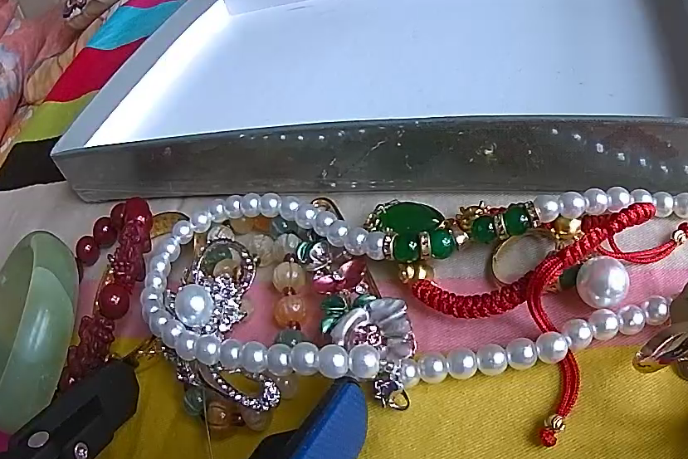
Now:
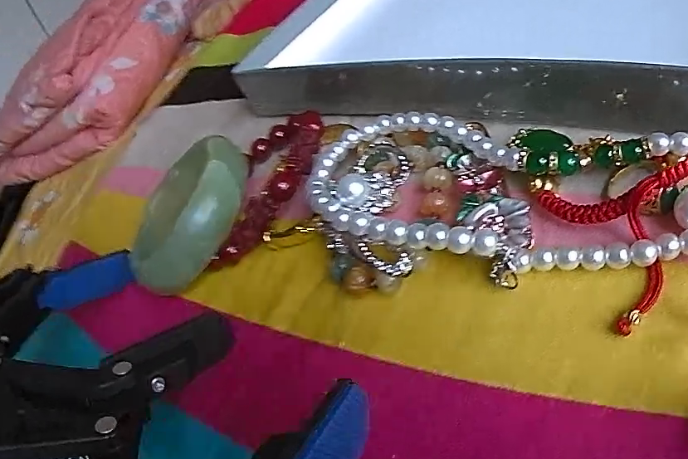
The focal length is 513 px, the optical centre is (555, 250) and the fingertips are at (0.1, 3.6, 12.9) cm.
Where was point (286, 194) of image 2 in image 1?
[119, 309]
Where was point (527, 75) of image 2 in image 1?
[377, 136]
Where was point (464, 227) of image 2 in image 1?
[334, 343]
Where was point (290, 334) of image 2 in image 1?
out of view
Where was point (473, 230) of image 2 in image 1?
[347, 347]
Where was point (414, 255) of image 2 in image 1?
[280, 381]
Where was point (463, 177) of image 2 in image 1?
[319, 272]
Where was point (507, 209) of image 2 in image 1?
[380, 313]
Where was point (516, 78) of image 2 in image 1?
[365, 140]
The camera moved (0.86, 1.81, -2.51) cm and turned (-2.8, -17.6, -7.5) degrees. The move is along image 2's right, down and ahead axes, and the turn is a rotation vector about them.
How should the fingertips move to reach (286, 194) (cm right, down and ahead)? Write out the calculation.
Same point in image 1: (119, 309)
Lens distortion: too large to triangulate
Estimated depth ~ 18.0 cm
Right of the camera ~ -10.5 cm
Down from the camera ~ -2.2 cm
From the fingertips = (right, down, depth) - fingertips = (-10.5, -2.2, 18.0) - (0.1, 3.6, 12.9) = (-10.6, -5.8, 5.1) cm
Would closing now pinch that exact spot? no
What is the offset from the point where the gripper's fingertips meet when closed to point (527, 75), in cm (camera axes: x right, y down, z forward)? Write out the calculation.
Same point in image 1: (377, 136)
Lens distortion: too large to triangulate
Estimated depth ~ 17.3 cm
Right of the camera ~ -1.0 cm
Down from the camera ~ -6.2 cm
From the fingertips = (right, down, depth) - fingertips = (-1.0, -6.2, 17.3) - (0.1, 3.6, 12.9) = (-1.1, -9.8, 4.4) cm
Would closing now pinch that exact spot? no
